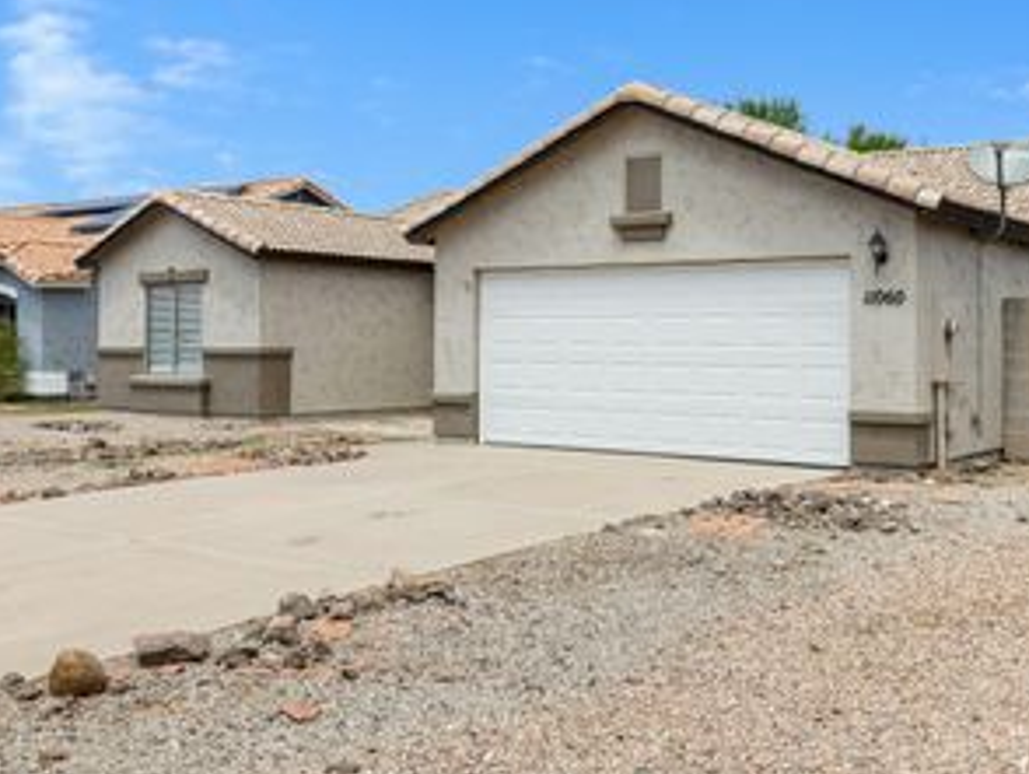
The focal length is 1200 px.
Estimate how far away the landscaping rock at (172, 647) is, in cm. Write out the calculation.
Opposite edges: (132, 653), (211, 645)
Real size ≈ 37.5 cm
Size in pixels = √((211 - 132)² + (653 - 645)²) = 79 px
Distance from the camera = focal length × real size / size in pixels = 1200 × 37.5 / 79 = 569.6 cm
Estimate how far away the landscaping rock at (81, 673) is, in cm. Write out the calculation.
Opposite edges: (46, 676), (110, 676)
Real size ≈ 27.6 cm
Size in pixels = 110 - 46 = 64 px
Distance from the camera = focal length × real size / size in pixels = 1200 × 27.6 / 64 = 517.5 cm
